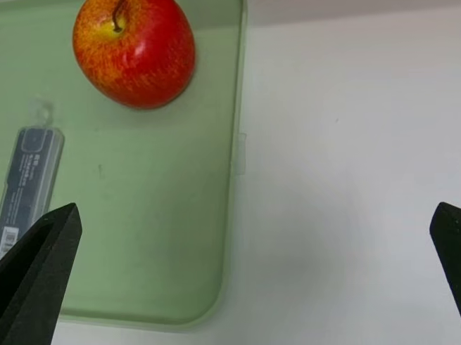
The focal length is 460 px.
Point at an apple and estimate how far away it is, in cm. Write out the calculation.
Position in the image: (134, 42)
Edges: (73, 45), (194, 45)
Size in the image = 194 - 73 = 121 px
Actual size ~ 8.0 cm
Depth = focal length * actual size / size in the image = 460 * 8.0 / 121 = 30.4 cm
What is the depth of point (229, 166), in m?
0.322
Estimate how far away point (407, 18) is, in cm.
31.2
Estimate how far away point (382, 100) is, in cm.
30.5
